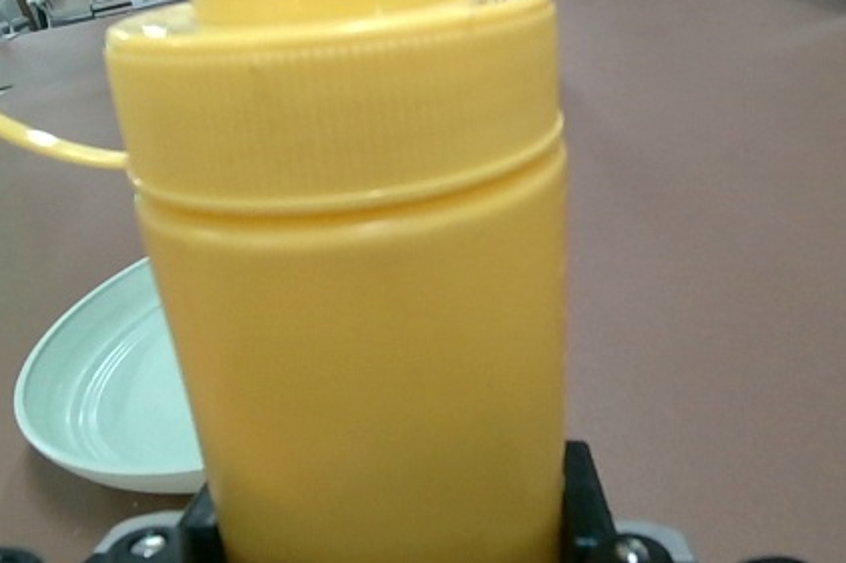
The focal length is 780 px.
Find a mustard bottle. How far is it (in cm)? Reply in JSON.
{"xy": [349, 185], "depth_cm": 8.9}
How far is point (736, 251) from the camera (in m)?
0.344
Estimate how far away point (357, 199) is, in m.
0.089
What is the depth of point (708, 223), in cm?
37.1
